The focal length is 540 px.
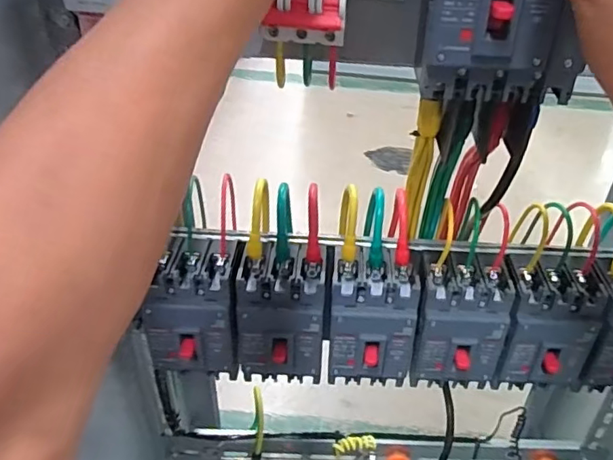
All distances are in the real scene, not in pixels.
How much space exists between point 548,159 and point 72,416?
2.210 feet

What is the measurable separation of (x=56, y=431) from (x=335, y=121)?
2.15 metres

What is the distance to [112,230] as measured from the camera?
0.711 feet

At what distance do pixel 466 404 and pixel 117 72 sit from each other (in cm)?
102.9

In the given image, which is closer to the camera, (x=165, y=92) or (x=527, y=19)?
(x=165, y=92)

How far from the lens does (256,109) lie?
218.3cm

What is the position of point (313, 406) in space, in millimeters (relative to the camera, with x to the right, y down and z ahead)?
(17, 407, 1250)

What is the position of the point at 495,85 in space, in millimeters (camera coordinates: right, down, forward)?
(125, -95, 346)

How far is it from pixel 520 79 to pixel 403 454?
1.706ft

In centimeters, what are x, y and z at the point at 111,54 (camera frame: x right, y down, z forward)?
(-8.0, -7.2, 23.0)

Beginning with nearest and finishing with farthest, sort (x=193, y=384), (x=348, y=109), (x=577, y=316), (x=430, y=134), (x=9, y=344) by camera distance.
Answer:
1. (x=9, y=344)
2. (x=430, y=134)
3. (x=577, y=316)
4. (x=193, y=384)
5. (x=348, y=109)

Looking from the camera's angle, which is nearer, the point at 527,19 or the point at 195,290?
the point at 527,19

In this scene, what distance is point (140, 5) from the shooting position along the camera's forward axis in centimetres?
24.1

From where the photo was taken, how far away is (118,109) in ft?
0.73

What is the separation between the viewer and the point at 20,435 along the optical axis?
19.9 cm

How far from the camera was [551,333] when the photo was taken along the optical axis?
45.9cm

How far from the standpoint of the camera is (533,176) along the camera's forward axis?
733 millimetres

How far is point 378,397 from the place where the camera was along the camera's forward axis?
123.9 centimetres

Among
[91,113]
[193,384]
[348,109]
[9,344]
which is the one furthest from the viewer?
[348,109]

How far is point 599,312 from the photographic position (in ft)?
1.48

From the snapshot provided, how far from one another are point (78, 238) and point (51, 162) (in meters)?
0.03

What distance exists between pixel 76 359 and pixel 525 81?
30.4 cm

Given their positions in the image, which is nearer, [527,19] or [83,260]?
[83,260]
